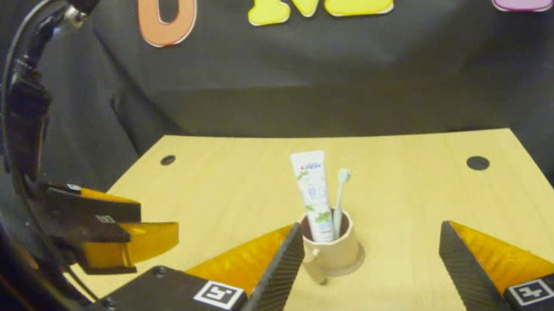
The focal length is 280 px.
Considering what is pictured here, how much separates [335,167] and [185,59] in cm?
60.2

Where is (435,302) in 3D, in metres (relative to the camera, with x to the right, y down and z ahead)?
(0.195, 0.259, 0.299)

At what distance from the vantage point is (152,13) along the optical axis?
2.582ft

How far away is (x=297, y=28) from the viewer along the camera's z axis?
61.5cm

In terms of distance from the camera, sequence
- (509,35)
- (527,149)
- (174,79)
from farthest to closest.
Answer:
1. (174,79)
2. (527,149)
3. (509,35)

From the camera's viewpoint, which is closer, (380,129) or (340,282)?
(340,282)

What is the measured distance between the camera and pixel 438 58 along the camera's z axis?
0.501m

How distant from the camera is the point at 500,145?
518mm

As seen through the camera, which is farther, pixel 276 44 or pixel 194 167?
pixel 194 167

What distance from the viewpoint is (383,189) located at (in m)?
0.539

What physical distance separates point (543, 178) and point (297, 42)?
0.694 m

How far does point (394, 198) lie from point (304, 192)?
22.3 cm

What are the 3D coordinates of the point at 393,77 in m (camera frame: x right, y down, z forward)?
(0.269, -0.208, 0.579)

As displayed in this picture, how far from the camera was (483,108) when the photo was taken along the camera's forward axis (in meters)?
0.539

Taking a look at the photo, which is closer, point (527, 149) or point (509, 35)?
point (509, 35)

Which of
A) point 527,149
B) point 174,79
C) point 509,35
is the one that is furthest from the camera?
point 174,79

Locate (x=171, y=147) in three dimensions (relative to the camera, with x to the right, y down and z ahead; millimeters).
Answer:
(-378, -16, 923)

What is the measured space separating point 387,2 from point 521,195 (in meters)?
0.556

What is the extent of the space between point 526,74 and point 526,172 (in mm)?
277

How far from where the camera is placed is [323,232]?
38.1 cm

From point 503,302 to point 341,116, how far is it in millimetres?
685

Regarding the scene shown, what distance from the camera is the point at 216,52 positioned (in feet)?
2.465

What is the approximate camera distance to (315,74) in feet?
2.159
